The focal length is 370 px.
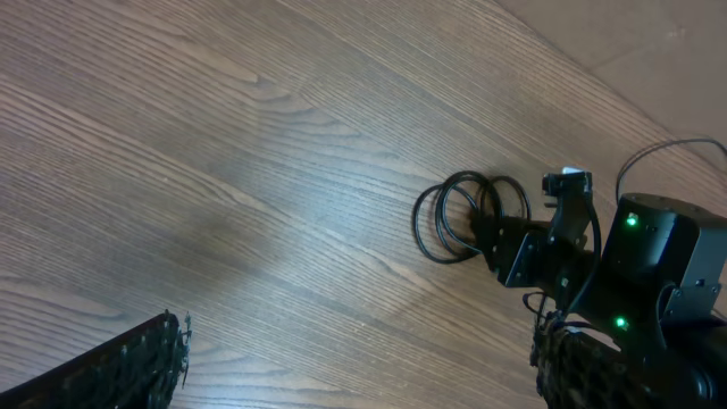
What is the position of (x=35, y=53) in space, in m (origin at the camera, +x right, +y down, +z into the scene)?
(-0.316, -0.145, 0.351)

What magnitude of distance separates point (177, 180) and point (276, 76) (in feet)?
0.511

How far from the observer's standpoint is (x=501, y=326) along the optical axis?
1.635ft

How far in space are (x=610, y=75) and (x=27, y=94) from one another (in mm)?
709

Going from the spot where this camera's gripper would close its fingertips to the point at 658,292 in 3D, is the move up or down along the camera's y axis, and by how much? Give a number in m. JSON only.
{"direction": "down", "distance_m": 0.031}

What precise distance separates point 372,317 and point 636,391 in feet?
1.306

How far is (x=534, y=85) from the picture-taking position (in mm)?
514

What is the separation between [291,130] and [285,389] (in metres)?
0.294

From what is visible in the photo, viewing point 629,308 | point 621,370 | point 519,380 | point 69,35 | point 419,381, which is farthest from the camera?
point 519,380

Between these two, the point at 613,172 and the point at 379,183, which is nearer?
the point at 379,183

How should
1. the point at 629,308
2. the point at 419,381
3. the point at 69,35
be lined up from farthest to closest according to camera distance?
the point at 419,381 > the point at 69,35 > the point at 629,308

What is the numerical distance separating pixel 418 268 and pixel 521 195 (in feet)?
0.591

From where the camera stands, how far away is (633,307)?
289 millimetres

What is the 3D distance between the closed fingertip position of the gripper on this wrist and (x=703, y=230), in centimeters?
28.5

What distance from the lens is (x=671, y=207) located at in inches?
11.03

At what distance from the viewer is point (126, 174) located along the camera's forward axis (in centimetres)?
37.2

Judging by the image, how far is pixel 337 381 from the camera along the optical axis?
1.425 ft

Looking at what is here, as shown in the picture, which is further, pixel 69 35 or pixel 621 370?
pixel 69 35

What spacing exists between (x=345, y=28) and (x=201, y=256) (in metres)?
0.308

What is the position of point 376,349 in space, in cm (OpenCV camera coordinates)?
(1.4, 17.5, 44.8)

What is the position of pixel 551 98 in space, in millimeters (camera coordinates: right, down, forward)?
(266, -152, 522)

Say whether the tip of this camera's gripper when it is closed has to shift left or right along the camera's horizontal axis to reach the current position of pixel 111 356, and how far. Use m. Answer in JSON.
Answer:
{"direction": "left", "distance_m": 0.048}

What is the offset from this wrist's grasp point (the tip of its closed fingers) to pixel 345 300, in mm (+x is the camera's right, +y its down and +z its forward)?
(-22, 79, 342)

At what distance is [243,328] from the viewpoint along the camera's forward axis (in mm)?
404

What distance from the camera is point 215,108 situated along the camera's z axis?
0.396 metres

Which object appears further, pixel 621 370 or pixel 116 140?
pixel 116 140

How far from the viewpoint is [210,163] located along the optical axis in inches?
15.54
